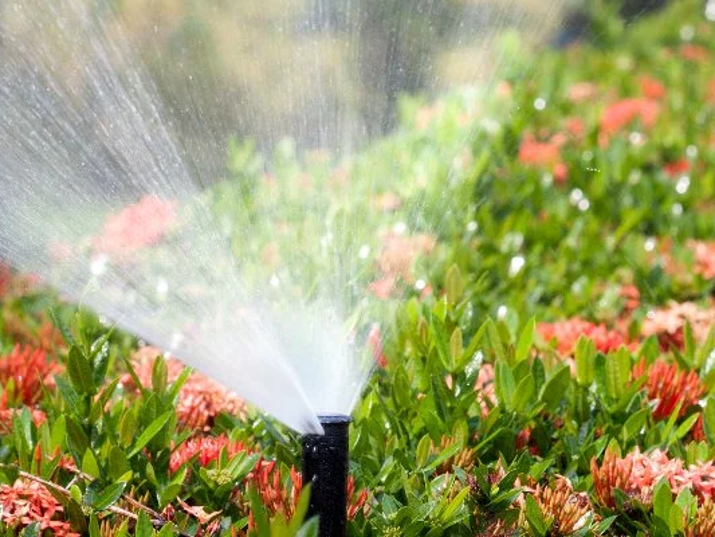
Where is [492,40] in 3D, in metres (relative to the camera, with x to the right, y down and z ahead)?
(0.46, -0.77, 4.29)

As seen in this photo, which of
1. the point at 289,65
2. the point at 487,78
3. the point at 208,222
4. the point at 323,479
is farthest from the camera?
the point at 487,78

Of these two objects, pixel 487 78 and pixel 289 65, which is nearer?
pixel 289 65

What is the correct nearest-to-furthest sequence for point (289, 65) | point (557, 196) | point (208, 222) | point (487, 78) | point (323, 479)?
point (323, 479) < point (208, 222) < point (289, 65) < point (557, 196) < point (487, 78)

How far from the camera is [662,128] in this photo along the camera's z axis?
463cm

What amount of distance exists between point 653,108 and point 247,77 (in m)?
2.43

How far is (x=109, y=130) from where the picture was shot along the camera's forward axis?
8.00 ft

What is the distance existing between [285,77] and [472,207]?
770mm

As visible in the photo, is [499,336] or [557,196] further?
[557,196]

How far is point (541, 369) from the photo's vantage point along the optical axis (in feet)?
7.28

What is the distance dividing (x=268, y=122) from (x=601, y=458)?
1334mm

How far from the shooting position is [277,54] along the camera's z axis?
294 centimetres

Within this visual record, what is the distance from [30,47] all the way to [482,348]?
3.76 feet

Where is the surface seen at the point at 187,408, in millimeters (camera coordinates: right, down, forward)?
(-306, 253, 2337)

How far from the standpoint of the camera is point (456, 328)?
2222 mm

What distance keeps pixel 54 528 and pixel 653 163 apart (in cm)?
290

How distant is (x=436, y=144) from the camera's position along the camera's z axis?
3919 mm

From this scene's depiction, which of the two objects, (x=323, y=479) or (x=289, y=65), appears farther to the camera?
(x=289, y=65)

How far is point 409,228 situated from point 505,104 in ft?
4.59

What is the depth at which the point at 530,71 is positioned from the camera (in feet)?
16.5

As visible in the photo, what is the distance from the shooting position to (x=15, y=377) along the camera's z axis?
2.51 metres

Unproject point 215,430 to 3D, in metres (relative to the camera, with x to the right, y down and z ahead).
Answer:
(-0.26, 0.29, 2.35)

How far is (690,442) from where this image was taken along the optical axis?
2214mm
